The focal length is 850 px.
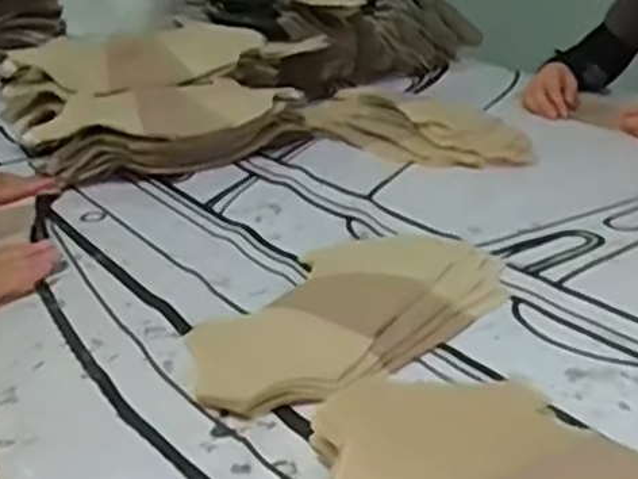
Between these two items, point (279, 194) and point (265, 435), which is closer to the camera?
point (265, 435)

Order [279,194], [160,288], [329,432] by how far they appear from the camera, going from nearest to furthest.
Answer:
[329,432] → [160,288] → [279,194]

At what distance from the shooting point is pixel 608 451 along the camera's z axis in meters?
0.457

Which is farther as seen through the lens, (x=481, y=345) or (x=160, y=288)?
(x=160, y=288)

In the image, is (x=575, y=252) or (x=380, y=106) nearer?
(x=575, y=252)

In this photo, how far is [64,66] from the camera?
118.0 centimetres

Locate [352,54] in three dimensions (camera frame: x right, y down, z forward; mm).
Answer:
(58, -326, 1516)

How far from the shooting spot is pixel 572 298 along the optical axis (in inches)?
29.82

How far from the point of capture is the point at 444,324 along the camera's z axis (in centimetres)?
70.1

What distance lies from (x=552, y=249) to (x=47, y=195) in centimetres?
58.3

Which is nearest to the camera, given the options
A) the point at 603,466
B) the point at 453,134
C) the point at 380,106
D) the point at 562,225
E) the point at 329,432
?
the point at 603,466

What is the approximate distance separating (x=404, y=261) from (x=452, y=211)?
0.157 m

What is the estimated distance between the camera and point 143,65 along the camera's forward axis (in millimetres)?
1167

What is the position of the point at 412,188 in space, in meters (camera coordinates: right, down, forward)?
(0.112, -0.061, 1.026)

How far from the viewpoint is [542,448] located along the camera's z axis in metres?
0.459

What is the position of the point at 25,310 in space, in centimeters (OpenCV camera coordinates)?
(-26.2, 6.3, 75.4)

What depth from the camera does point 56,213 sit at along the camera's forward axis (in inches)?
39.04

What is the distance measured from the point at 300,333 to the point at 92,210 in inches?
17.64

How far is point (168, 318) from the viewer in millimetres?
746

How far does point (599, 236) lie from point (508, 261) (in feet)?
0.403

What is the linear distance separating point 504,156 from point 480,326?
0.446m

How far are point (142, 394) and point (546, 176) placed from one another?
602 mm

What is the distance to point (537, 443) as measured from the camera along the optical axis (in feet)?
1.517
